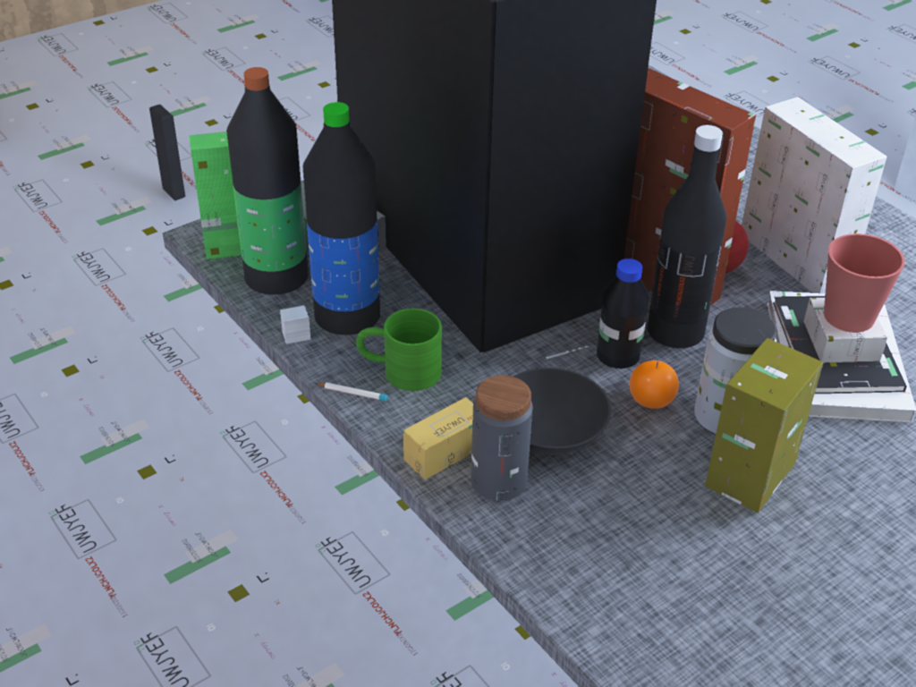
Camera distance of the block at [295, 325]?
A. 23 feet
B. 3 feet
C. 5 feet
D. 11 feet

C.

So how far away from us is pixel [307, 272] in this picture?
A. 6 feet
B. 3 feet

A.

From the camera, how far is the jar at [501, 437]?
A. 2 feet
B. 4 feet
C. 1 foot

B.

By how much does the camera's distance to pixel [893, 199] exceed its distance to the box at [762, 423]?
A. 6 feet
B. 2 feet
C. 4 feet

A.

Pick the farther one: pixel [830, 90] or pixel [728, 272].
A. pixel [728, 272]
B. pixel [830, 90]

B.

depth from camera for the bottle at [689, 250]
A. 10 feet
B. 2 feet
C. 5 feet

C.

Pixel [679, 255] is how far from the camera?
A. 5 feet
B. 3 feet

A.

